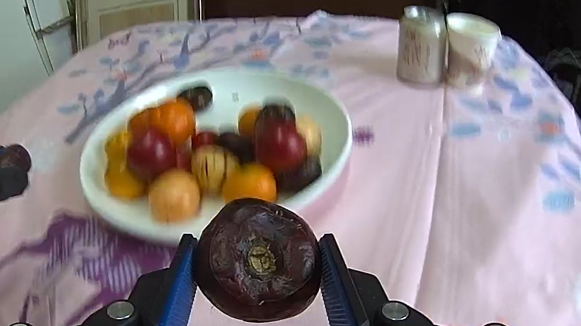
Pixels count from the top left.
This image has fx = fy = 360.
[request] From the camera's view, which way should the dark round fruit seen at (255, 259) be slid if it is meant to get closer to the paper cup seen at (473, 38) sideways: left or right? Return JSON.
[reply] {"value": "right"}
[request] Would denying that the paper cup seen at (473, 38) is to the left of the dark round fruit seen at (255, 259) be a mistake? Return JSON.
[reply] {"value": "no"}
